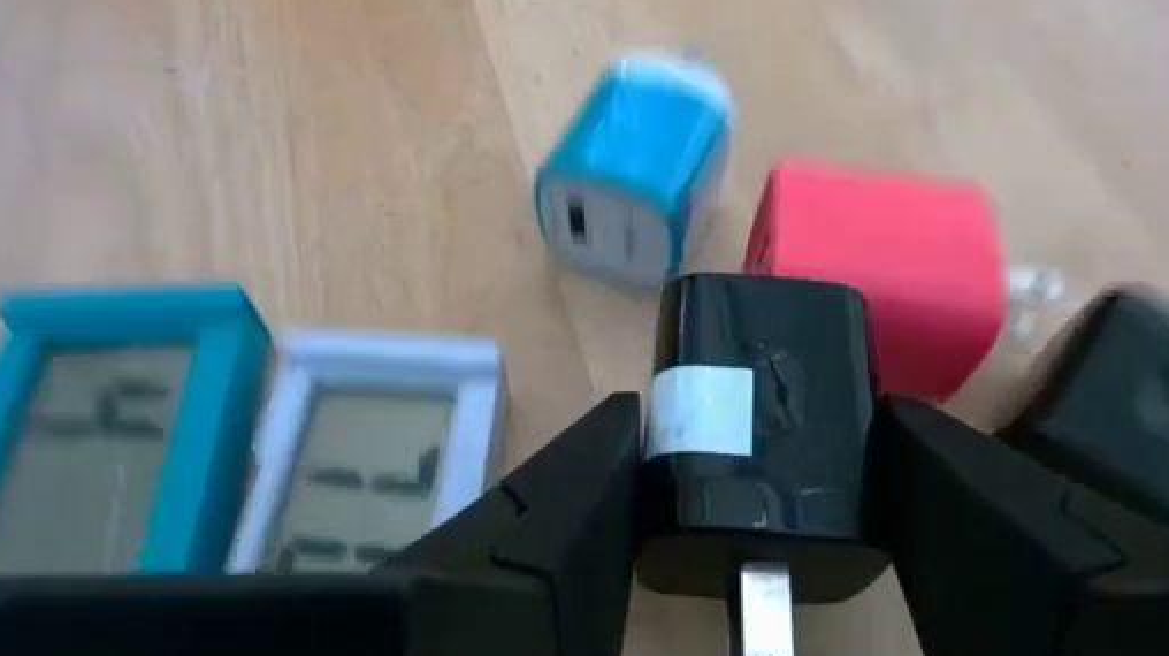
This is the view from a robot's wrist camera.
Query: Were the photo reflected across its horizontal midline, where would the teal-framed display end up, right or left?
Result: left
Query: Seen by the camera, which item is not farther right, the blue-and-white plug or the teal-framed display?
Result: the teal-framed display
